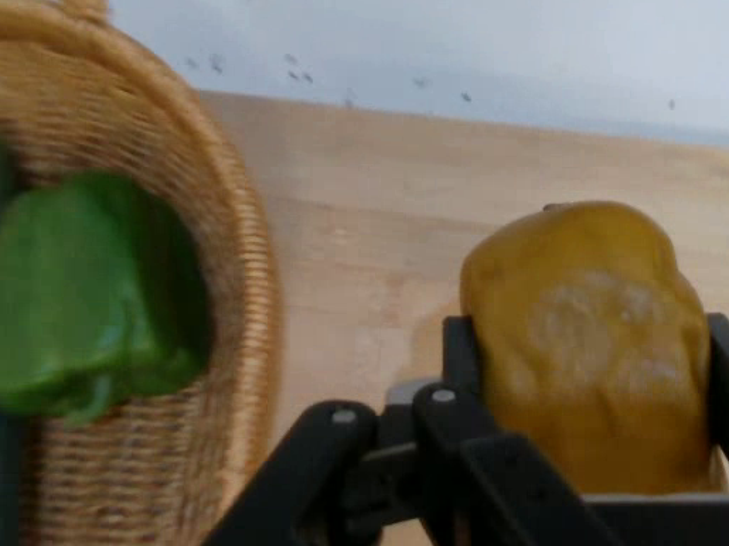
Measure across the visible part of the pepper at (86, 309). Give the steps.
Physical size ≈ 8.0 cm
Edge pixels: (46, 188), (118, 402)
Apparent size = √((118 − 46)² + (402 − 188)²) = 226 px
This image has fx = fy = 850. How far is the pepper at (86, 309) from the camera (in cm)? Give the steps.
Depth = focal length × physical size / apparent size = 850 × 8.0 / 226 = 30.1 cm
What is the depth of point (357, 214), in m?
0.359
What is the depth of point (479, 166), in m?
0.359
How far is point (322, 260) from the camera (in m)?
0.355
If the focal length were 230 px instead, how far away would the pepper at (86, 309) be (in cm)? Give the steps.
Depth = focal length × physical size / apparent size = 230 × 8.0 / 226 = 8.1 cm
